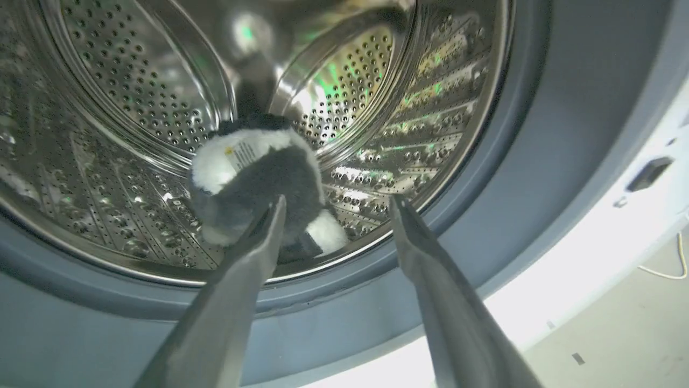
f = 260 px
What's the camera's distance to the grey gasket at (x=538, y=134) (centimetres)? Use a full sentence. The grey gasket at (x=538, y=134) sits 16.2 cm from the camera.
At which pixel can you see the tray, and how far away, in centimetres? I'd need a view that shows the tray, and this one doesn't.
